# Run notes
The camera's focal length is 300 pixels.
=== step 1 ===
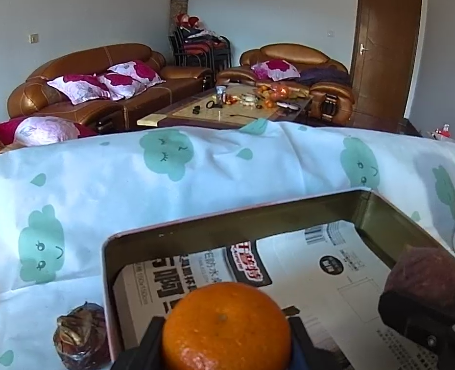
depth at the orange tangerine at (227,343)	8.2 cm
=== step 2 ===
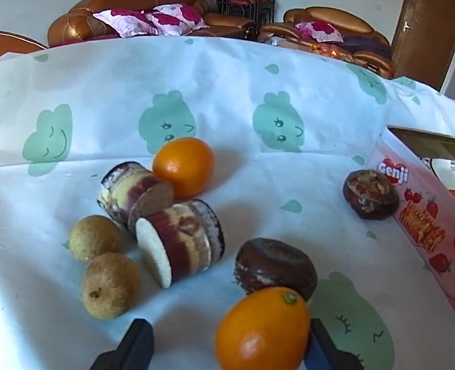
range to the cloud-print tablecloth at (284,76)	26.1 cm
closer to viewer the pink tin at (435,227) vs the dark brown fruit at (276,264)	the dark brown fruit
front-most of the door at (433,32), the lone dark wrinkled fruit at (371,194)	the lone dark wrinkled fruit
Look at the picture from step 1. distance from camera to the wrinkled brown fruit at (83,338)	12.3 cm
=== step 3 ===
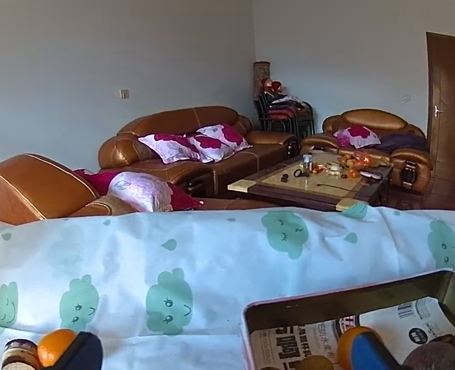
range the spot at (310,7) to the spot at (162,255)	476.5 cm
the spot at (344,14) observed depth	365.9 cm
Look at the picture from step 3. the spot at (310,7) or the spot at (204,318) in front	the spot at (204,318)
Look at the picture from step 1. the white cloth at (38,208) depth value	20.6 cm
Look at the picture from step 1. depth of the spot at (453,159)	30.8 cm
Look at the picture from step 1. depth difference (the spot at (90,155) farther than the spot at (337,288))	4.4 cm
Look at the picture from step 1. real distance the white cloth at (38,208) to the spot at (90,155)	6.0 cm
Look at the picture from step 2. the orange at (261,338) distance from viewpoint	8.5 cm
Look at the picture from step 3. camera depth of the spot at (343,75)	392.5 cm
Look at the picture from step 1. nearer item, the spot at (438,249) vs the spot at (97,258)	the spot at (438,249)
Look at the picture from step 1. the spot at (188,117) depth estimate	160.5 cm
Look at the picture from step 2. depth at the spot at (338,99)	26.7 cm
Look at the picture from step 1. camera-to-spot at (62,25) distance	230.5 cm
